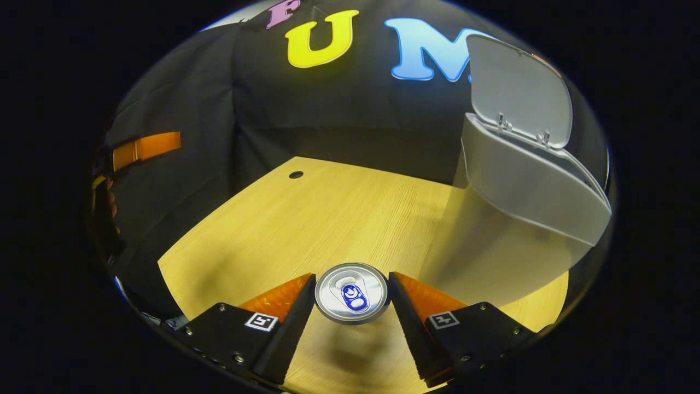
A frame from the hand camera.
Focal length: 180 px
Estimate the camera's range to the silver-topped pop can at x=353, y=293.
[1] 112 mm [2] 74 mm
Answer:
1
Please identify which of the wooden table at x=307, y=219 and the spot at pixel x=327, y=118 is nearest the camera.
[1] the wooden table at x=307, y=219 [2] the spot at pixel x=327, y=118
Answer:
1
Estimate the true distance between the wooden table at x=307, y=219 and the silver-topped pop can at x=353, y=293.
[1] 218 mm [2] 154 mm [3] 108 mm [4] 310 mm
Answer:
4
